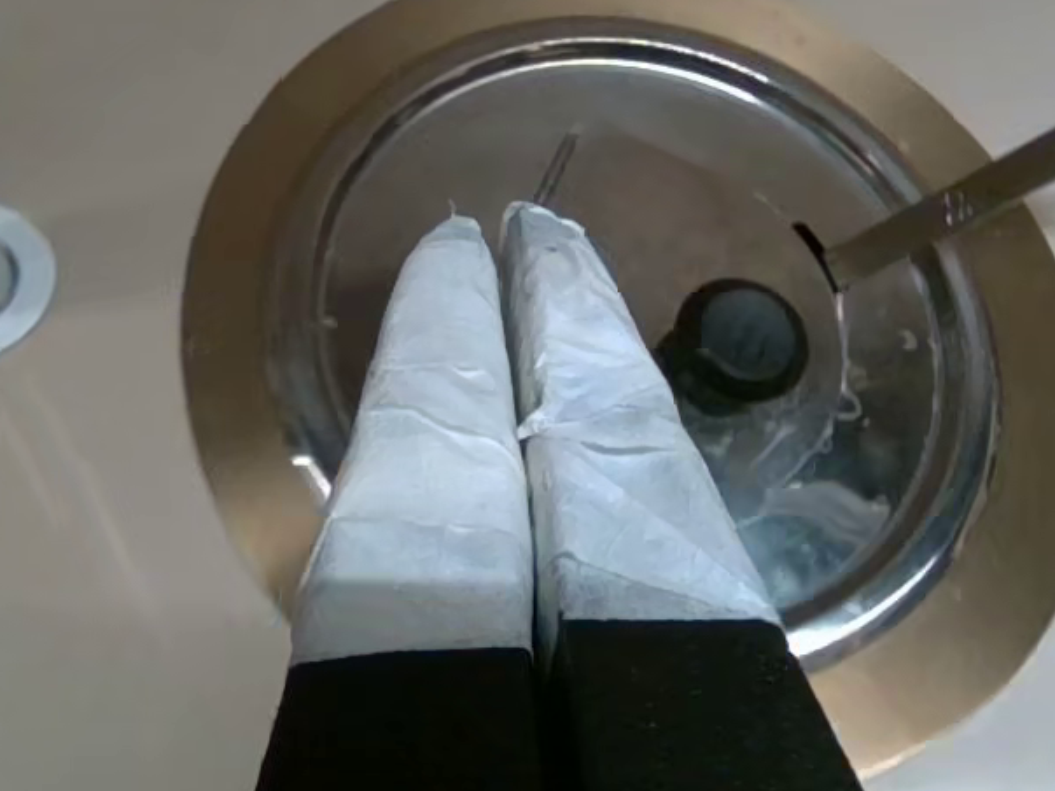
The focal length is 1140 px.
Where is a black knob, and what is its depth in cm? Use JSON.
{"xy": [732, 352], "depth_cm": 35.4}
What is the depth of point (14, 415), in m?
0.356
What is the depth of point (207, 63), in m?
0.417
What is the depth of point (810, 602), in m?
0.341
